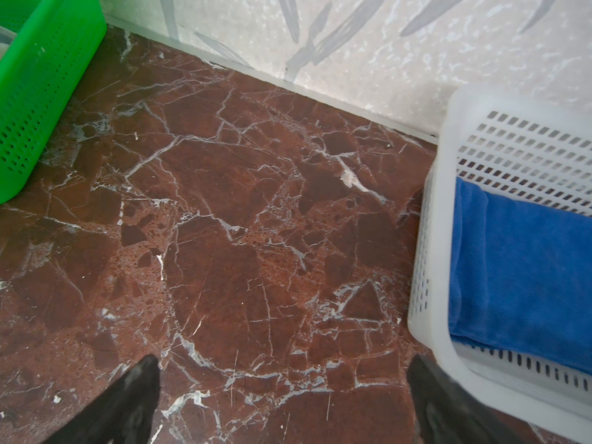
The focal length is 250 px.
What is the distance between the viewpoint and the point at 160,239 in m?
0.27

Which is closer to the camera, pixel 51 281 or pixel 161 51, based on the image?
pixel 51 281

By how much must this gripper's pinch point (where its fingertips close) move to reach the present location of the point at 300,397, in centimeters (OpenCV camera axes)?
(1.0, 10.4, 14.2)

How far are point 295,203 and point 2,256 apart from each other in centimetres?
31.6

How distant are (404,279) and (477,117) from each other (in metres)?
0.17

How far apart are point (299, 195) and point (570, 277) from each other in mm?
310

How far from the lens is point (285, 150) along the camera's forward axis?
1.091 feet

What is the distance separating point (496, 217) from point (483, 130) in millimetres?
103

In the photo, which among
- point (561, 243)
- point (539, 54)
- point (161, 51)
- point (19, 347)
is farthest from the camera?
point (161, 51)

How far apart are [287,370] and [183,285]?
0.434 ft

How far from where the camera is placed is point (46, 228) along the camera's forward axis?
10.12 inches

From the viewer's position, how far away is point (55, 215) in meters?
0.26

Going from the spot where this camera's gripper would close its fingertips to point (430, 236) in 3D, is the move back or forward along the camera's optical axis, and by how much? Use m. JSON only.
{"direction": "forward", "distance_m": 0.102}

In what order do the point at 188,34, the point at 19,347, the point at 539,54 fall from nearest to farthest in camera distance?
the point at 19,347, the point at 539,54, the point at 188,34

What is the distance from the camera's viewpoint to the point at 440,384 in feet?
0.26

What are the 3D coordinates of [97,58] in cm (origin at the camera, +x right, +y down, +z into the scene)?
(-29.2, -22.4, 34.9)

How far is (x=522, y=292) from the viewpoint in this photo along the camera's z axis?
0.28 metres

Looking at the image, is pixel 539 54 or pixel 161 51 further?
pixel 161 51

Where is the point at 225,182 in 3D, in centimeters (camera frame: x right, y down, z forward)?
(-8.8, -4.5, 30.5)

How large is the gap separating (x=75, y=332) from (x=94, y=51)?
1.162ft

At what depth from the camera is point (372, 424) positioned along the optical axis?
0.24m

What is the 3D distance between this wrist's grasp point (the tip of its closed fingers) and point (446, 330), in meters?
0.13

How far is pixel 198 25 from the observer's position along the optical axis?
1.234ft

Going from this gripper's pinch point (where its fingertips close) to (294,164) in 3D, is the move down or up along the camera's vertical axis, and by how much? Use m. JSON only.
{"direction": "up", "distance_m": 0.121}

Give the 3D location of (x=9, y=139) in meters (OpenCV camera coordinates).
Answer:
(-0.284, -0.077, 0.230)

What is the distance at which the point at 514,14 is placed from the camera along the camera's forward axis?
0.27m

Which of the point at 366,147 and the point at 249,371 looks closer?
the point at 249,371
